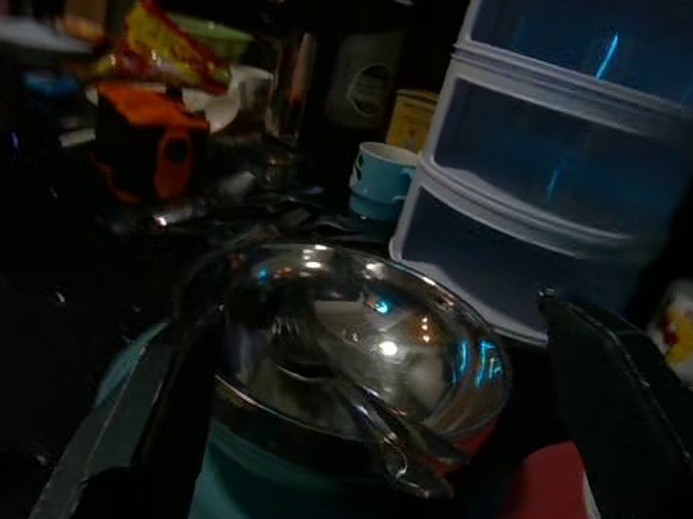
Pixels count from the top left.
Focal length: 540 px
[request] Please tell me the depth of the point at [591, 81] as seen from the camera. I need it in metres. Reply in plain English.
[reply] Around 0.400 meters.
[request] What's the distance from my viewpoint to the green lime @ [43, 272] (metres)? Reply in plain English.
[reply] I don't see the green lime anywhere in the frame.
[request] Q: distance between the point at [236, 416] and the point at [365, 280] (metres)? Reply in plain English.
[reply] Just about 0.144 meters.
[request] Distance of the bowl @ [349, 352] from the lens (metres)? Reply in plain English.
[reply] 0.318 meters.
